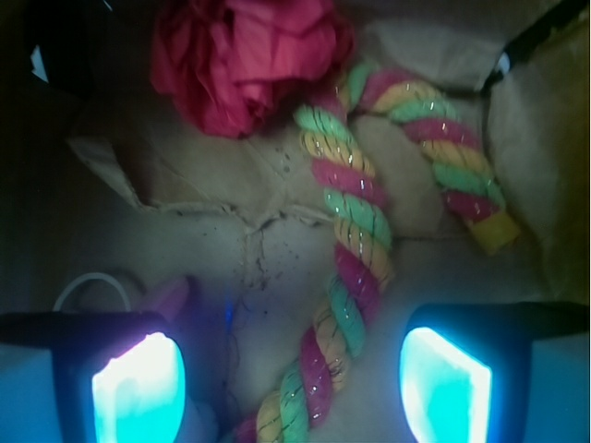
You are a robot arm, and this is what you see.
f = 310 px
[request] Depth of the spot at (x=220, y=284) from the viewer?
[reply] Approximately 115 mm.
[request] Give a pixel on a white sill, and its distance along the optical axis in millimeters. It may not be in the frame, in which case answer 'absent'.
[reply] absent
